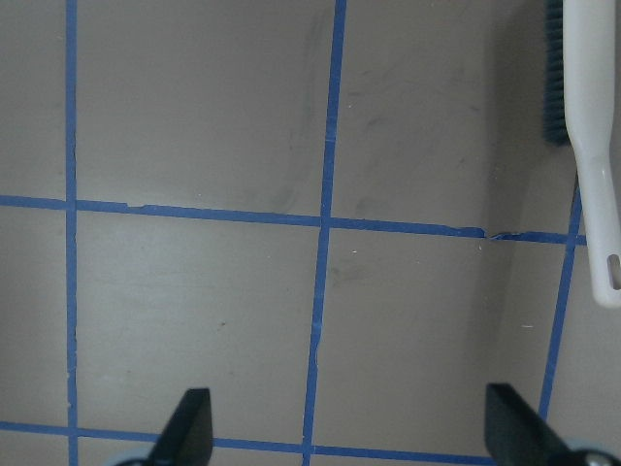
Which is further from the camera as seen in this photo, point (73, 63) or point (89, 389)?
point (89, 389)

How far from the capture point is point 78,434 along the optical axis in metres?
0.47

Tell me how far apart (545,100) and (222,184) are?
310mm

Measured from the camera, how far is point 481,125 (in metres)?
0.42

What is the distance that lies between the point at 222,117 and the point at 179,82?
5.0cm

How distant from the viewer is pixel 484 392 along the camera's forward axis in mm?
468

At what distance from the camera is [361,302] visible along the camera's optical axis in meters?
0.44

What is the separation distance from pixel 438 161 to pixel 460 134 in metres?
0.03

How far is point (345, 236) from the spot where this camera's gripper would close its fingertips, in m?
0.28

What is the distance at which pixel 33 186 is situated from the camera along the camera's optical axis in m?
0.43

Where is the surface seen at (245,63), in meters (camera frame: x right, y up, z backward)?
(-0.064, 0.152, -0.409)

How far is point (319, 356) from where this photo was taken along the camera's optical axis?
0.45 m

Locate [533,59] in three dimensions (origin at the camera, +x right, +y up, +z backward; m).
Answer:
(0.197, 0.155, -0.406)

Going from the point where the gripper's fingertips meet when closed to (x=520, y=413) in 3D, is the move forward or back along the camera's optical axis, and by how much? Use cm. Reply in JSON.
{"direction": "back", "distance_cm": 3.5}

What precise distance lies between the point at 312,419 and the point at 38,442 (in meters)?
0.29

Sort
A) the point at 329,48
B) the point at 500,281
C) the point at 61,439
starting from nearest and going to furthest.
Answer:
the point at 329,48 < the point at 500,281 < the point at 61,439

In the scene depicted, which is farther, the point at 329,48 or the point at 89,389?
the point at 89,389

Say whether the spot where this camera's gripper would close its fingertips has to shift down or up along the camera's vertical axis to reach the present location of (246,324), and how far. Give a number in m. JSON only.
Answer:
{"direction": "down", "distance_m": 0.035}

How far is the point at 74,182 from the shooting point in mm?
428

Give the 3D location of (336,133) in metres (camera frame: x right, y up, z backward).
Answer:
(0.019, 0.090, -0.418)

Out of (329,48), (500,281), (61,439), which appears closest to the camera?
(329,48)

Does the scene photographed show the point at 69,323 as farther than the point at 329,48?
Yes

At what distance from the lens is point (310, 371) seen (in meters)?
0.46

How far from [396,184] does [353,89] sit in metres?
0.10

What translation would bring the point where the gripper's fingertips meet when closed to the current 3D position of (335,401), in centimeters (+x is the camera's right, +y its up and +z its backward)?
(0.9, -11.6, -30.1)

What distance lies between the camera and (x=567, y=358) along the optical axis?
1.476ft

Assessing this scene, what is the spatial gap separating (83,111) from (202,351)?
0.26 m
